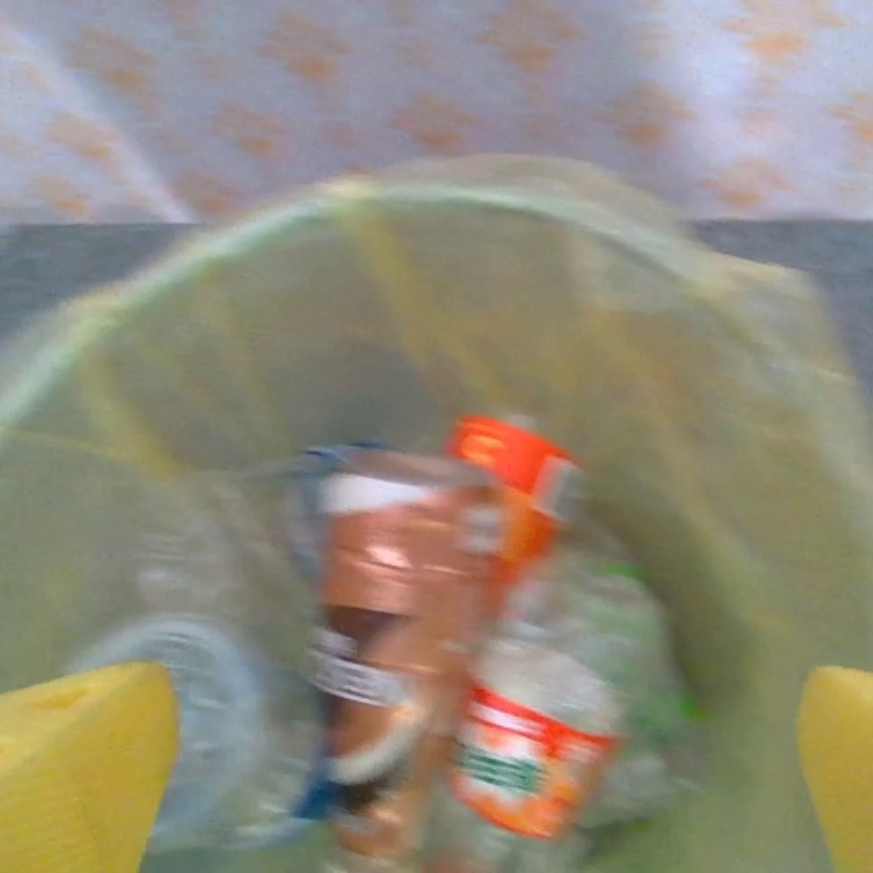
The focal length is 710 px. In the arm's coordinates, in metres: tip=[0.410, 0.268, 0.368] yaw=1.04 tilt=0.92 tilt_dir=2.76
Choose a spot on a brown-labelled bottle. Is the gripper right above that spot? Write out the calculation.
Brown-labelled bottle: pixel (384, 621)
Going straight down, the gripper lands at: (581, 742)
Error right in the picture: about -0.056 m
Error up in the picture: about 0.034 m
Picture right, in the arm's axes = (cos(yaw), sin(yaw)) = (cos(1.04), sin(1.04)) = (0.506, 0.862)
Picture up, in the arm's axes = (-sin(yaw), cos(yaw)) = (-0.862, 0.506)
Move = error right * picture right + error up * picture up = -0.056 * (0.506, 0.862) + 0.034 * (-0.862, 0.506) = (-0.058, -0.031) m
Target = tip + move = (0.410, 0.268) + (-0.058, -0.031) = (0.352, 0.237) m
Length of the move = sqrt((-0.058)^2 + (-0.031)^2) = 0.066 m
Lined up (within 0.02 m)? 0.066 >= 0.02, so no
